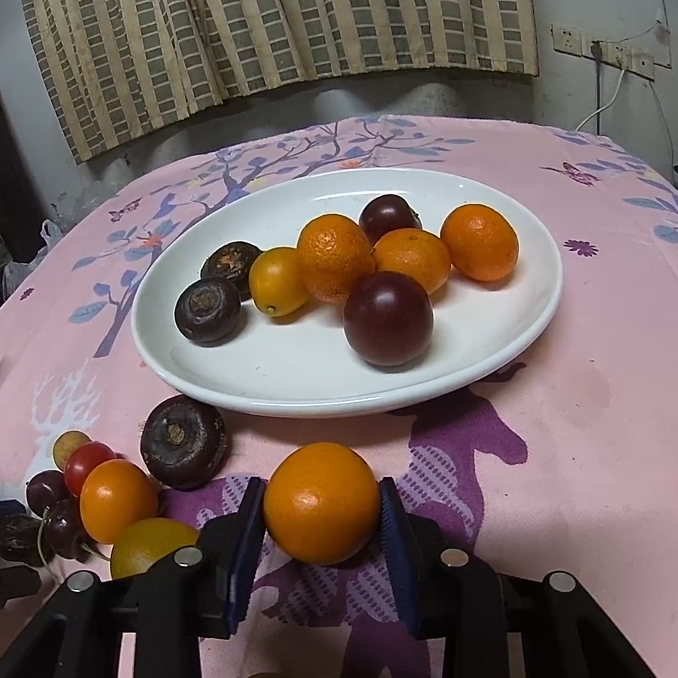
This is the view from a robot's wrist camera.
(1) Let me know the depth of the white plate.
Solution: Roughly 18 centimeters.
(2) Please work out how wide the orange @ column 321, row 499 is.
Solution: Roughly 4 centimeters.
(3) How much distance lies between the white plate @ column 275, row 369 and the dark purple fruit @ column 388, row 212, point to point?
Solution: Roughly 11 centimeters.
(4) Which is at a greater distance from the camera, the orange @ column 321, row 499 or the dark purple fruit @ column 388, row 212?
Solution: The dark purple fruit.
